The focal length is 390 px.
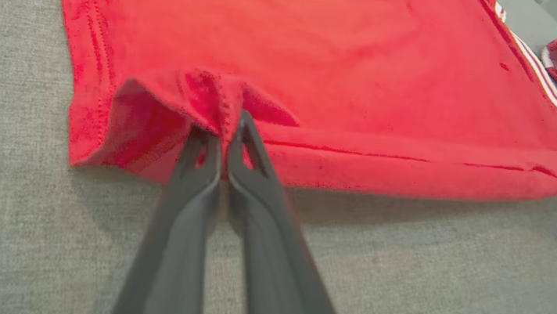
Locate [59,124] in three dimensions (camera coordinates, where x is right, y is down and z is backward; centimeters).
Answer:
(-8.7, -1.2, -14.1)

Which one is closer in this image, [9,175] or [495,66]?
[9,175]

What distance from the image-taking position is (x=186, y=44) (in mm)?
184

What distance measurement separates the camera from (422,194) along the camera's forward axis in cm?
21.3

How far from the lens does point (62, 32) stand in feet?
0.512

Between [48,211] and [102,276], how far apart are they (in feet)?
0.099

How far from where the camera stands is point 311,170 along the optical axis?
16.9 centimetres

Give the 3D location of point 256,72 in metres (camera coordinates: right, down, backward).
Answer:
(-0.011, -0.044, -0.202)

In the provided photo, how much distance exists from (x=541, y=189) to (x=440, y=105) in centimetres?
7.6

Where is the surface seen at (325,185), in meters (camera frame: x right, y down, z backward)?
(0.020, 0.012, -0.178)

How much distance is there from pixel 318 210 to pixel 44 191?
121 mm

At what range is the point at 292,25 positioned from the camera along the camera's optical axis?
23.4 centimetres

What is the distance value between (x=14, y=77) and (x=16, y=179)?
43 mm

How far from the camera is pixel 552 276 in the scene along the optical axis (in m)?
0.269

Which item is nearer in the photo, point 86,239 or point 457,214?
point 86,239

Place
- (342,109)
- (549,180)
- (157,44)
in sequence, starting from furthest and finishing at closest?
(549,180) > (342,109) > (157,44)

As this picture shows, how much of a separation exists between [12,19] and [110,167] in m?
0.081

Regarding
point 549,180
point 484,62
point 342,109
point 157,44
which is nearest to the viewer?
point 157,44

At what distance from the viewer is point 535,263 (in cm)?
26.5

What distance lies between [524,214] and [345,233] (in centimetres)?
15.1

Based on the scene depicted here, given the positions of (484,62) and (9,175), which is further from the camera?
(484,62)

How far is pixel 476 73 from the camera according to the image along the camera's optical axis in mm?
314

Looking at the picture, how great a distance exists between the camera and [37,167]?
0.434 ft
